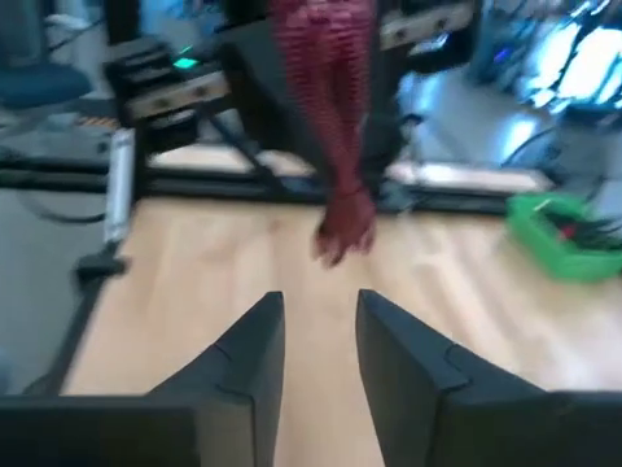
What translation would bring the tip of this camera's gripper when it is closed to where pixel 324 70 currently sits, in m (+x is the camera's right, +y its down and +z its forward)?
(0.001, -0.069, 0.020)

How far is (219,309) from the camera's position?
47.2 centimetres

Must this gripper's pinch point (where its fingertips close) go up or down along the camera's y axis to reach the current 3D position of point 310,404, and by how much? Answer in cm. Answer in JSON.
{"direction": "down", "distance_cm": 14.1}

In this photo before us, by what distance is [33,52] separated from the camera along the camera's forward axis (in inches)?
91.97

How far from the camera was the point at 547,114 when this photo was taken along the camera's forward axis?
4.317 metres

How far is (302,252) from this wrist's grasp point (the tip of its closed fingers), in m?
0.470

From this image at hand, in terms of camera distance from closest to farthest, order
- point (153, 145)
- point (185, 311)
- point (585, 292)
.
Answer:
point (153, 145) → point (185, 311) → point (585, 292)

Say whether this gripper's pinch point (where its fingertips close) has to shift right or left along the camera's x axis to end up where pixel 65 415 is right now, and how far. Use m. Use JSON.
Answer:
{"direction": "left", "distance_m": 0.024}

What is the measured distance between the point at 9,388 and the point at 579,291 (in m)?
0.929

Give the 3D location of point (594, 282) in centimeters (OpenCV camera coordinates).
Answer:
(40.3, 6.9, 62.4)

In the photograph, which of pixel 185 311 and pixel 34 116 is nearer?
pixel 185 311

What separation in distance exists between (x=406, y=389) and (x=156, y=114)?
19.0cm

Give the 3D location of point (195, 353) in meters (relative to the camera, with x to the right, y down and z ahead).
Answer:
(-0.118, 0.122, 0.420)

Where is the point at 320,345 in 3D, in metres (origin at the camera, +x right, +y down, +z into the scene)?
(0.010, 0.120, 0.453)

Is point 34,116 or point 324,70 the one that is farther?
point 34,116

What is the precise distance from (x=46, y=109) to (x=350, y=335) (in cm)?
248.9

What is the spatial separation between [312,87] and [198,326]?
0.369 metres

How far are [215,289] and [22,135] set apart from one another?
2.478 m

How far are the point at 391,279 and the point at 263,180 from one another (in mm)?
246

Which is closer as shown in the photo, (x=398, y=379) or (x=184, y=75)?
(x=398, y=379)

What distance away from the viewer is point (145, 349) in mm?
413

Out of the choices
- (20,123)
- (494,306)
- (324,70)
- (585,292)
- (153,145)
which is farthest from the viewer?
(20,123)

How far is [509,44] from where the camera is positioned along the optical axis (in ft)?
15.092

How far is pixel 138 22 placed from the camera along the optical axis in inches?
19.32

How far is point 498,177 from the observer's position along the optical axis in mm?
865

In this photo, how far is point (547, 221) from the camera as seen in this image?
0.659 meters

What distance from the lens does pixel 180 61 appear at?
8.02 inches
